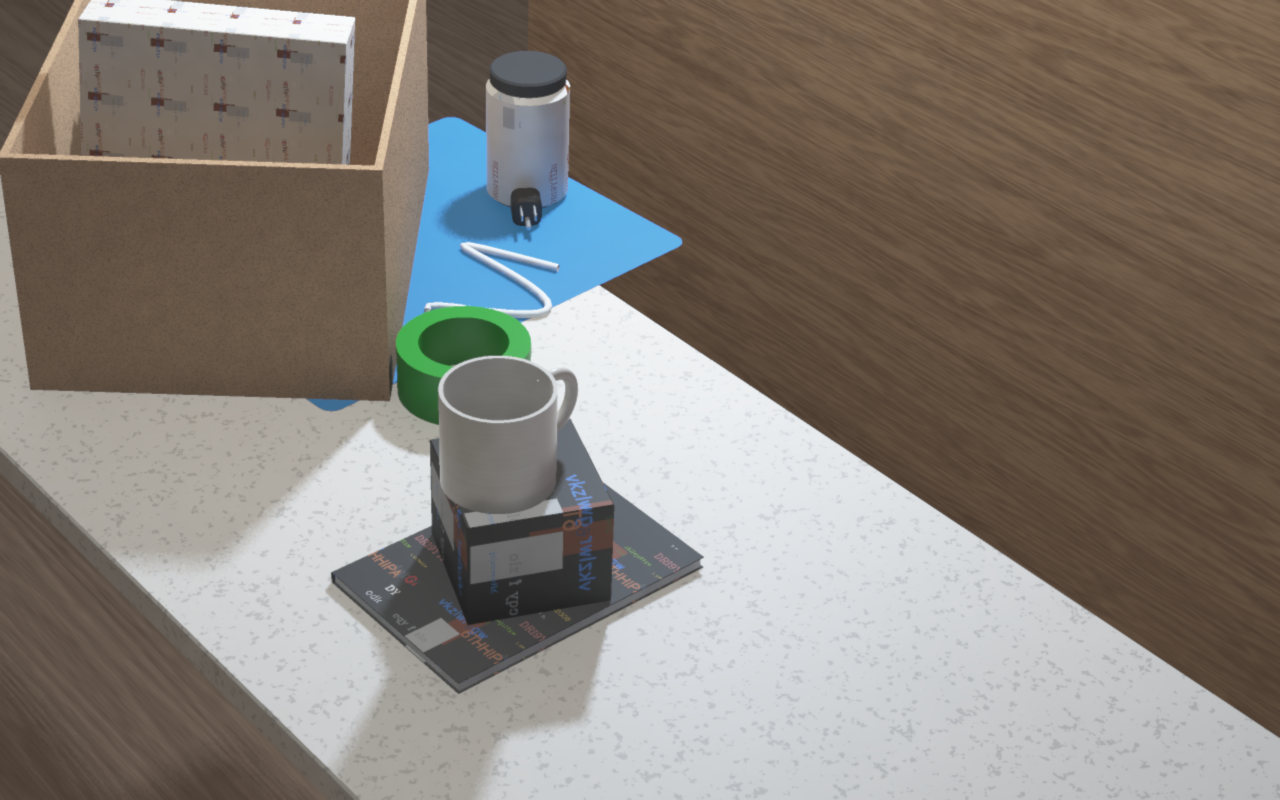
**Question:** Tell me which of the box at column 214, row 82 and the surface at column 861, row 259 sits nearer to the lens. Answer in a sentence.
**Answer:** It's the box at column 214, row 82.

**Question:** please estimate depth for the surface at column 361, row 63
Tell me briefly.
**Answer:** Close to 2.19 m.

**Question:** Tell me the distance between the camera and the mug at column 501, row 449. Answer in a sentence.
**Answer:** It's 1.61 m away.

